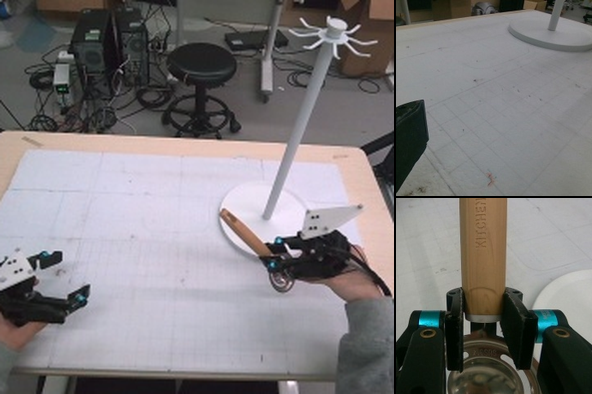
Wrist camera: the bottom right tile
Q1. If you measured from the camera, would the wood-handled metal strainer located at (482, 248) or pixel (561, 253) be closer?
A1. The wood-handled metal strainer located at (482, 248), I think.

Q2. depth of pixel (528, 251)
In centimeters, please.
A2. It's 29.1 cm away.

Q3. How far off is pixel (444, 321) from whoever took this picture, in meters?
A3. Looks like 0.076 m.

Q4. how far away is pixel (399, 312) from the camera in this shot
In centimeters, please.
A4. 21.1 cm from the camera.

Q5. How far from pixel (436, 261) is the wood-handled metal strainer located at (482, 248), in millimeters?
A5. Roughly 190 mm.

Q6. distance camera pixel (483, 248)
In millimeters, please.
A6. Around 94 mm.

